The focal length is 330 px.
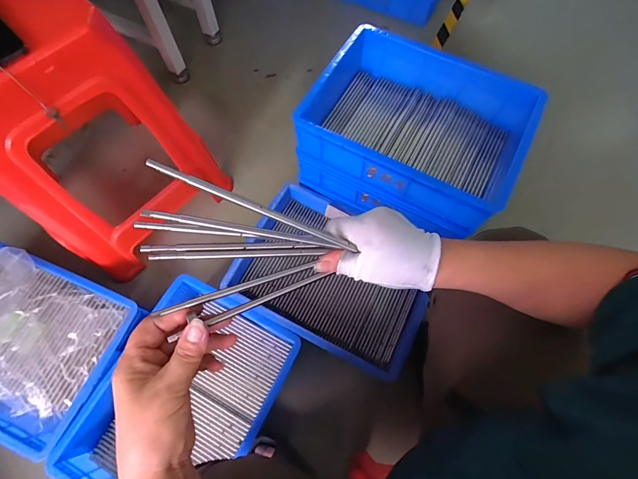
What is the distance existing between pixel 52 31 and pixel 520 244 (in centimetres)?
65.3

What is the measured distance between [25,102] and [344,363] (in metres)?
0.676

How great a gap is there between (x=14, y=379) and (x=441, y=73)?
1015 mm

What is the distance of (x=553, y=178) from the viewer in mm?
1137

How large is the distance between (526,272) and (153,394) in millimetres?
350

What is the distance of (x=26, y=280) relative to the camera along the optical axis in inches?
26.62

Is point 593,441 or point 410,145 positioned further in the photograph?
point 410,145

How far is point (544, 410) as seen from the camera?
0.839 ft

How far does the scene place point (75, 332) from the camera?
64.6 cm

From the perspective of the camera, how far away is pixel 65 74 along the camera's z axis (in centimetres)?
46.8

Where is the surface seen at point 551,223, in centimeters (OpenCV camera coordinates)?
(95.0, -6.6, 133.3)

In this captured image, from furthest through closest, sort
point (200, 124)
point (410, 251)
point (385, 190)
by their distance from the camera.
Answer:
1. point (200, 124)
2. point (385, 190)
3. point (410, 251)

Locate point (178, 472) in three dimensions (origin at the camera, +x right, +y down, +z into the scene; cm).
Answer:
(-11.0, 18.2, 25.5)

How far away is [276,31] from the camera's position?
1.051m

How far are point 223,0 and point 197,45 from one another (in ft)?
0.651

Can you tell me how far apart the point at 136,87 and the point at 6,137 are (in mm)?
197

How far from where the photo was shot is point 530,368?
333 millimetres

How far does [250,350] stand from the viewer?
2.297 ft

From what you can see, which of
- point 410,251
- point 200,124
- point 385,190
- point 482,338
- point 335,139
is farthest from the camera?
point 200,124

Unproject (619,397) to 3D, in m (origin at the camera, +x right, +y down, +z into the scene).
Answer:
(0.202, 0.106, 0.219)

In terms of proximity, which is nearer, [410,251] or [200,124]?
[410,251]

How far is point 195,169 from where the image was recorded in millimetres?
741

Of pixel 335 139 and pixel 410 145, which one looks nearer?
pixel 335 139
